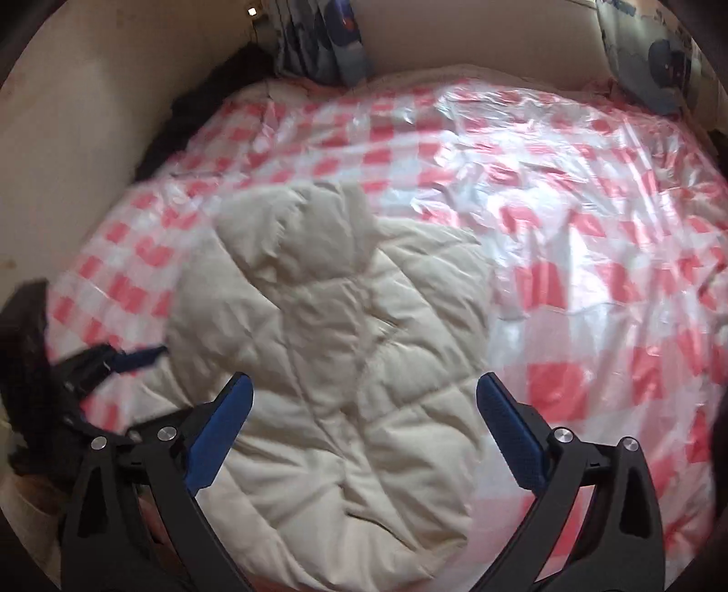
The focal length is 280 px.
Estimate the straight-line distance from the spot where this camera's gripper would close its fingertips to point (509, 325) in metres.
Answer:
0.160

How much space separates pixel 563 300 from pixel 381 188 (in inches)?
12.11

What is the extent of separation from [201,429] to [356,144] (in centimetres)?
61.8

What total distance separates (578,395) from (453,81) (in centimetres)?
83.8

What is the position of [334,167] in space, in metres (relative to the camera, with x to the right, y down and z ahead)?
(-0.056, -0.254, 0.516)

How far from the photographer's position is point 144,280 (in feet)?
1.349

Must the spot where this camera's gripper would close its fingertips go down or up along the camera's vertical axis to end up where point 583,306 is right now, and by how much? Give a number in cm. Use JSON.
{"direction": "up", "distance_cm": 2.7}

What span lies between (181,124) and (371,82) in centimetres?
65.7

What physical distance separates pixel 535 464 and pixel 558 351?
178mm

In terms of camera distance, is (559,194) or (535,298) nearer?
(535,298)

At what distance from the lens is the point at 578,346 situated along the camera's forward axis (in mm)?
185

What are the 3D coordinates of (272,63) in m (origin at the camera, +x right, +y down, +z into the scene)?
(-0.351, -0.912, 0.776)

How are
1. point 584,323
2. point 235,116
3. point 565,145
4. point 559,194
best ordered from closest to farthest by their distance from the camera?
point 584,323
point 559,194
point 565,145
point 235,116

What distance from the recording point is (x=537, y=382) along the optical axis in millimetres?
183

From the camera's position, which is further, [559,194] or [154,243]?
[154,243]

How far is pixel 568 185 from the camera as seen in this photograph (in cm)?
32.6

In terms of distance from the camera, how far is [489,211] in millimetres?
322

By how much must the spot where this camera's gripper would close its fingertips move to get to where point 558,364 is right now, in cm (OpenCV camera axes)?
(16.0, 2.0, 5.5)

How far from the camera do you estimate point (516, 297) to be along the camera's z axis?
237 mm

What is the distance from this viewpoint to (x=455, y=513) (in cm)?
13.9

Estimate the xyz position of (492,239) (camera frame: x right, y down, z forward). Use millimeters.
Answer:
(149, -64, 290)

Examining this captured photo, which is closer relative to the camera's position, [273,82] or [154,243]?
[154,243]

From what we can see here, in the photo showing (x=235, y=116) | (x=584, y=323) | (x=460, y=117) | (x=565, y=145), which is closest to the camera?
(x=584, y=323)

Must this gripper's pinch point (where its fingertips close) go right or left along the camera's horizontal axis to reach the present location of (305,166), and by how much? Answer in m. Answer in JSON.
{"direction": "left", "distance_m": 0.124}

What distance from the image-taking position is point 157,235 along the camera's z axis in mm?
486

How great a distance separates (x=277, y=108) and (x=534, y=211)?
0.767 m

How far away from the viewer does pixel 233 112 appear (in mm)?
691
